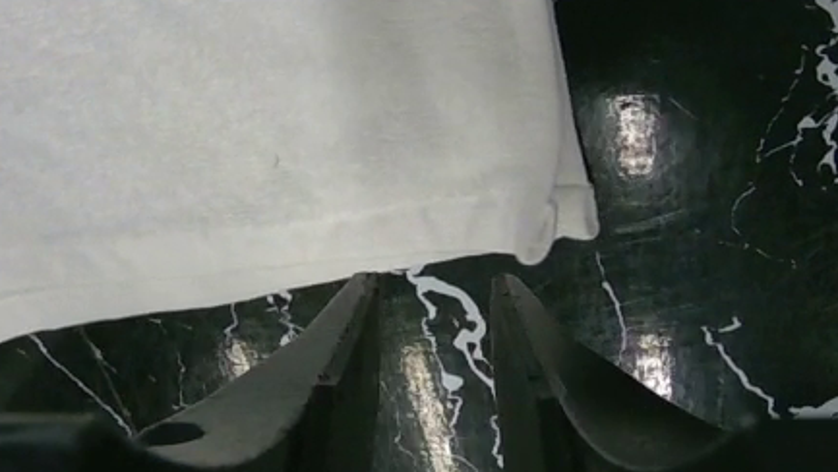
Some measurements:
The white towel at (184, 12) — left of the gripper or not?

yes

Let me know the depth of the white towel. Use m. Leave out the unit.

0.194

